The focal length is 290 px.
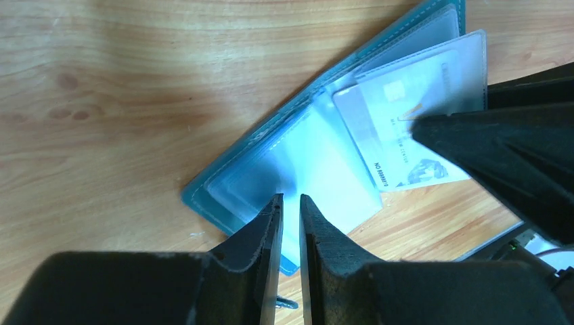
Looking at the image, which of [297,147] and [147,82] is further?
[297,147]

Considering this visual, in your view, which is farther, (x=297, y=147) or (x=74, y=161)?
(x=297, y=147)

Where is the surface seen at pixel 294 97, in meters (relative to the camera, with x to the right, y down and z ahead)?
(0.001, -0.031, 0.131)

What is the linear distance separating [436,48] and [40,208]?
16.2 cm

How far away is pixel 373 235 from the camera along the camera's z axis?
235 millimetres

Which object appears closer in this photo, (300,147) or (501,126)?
(501,126)

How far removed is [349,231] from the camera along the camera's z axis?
0.19 meters

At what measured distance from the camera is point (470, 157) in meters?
0.14

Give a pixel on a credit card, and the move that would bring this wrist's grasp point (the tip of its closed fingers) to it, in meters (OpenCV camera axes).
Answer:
(400, 129), offset (0.056, -0.036, -0.001)

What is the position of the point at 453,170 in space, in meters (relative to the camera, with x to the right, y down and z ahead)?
(0.090, 0.003, 0.163)

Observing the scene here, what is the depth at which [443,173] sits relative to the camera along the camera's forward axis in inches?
6.51

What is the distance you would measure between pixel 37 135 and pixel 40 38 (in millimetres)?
30

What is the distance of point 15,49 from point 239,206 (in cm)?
9.8

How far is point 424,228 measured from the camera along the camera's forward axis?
0.28m

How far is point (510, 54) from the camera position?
0.20 meters

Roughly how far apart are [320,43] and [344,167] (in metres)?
0.07

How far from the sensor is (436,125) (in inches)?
5.27

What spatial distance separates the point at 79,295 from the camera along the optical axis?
0.098 ft
